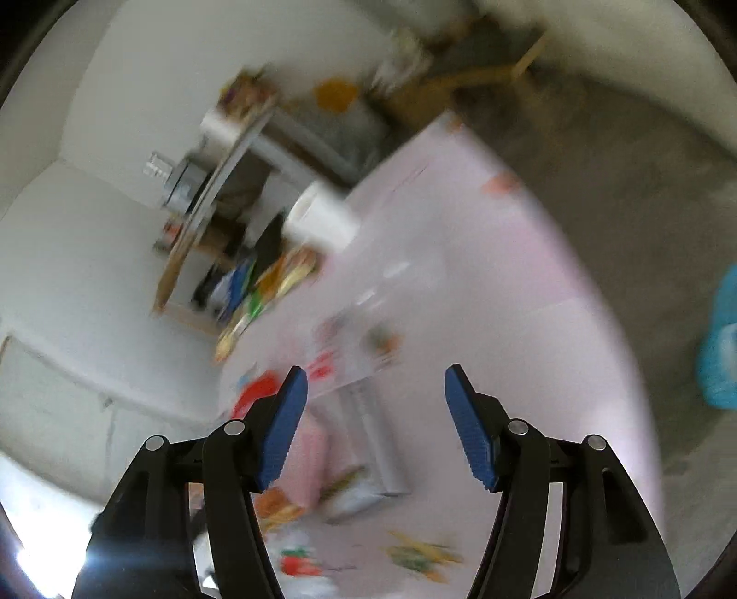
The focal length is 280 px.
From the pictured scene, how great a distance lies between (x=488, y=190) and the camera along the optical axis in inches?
10.15

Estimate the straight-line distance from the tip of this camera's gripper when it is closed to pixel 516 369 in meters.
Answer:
0.100

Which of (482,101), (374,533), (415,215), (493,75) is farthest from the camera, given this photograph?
(482,101)

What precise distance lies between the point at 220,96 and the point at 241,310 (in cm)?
176.4

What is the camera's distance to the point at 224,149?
1042 millimetres

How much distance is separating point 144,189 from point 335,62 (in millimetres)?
1952

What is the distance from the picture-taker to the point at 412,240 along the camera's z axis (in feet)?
0.976

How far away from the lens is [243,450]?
6.6 cm

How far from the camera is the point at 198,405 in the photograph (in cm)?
165.0

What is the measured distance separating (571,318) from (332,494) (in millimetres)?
227

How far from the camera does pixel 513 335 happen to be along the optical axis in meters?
0.180

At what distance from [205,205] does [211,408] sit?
1.505 meters

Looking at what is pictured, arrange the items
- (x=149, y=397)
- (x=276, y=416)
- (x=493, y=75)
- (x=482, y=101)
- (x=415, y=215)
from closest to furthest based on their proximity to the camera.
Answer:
1. (x=276, y=416)
2. (x=415, y=215)
3. (x=493, y=75)
4. (x=482, y=101)
5. (x=149, y=397)

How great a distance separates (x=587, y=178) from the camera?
0.592 meters

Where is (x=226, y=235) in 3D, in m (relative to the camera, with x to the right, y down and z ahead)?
(-1.084, -0.480, 1.805)

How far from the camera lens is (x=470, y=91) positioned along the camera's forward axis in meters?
1.117

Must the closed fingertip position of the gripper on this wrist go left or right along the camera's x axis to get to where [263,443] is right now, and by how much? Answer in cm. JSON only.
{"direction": "left", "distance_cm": 3.3}

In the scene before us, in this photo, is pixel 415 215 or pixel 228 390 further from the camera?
pixel 228 390

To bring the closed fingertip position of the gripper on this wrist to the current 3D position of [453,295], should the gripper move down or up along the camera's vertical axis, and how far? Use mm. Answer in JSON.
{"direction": "up", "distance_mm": 42}

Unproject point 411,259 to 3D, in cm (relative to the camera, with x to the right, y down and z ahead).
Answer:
(3.6, -4.4, 28.8)

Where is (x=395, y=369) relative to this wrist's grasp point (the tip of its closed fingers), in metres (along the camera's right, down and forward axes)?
(0.016, 0.021, 0.111)

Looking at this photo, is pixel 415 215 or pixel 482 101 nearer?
pixel 415 215

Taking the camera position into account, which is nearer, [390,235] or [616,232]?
[390,235]

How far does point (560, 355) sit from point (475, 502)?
11.0cm

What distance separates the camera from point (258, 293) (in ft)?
1.709

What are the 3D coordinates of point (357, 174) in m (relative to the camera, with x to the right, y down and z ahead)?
(-0.105, -0.696, 1.441)

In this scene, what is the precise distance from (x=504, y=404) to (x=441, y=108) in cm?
154.1
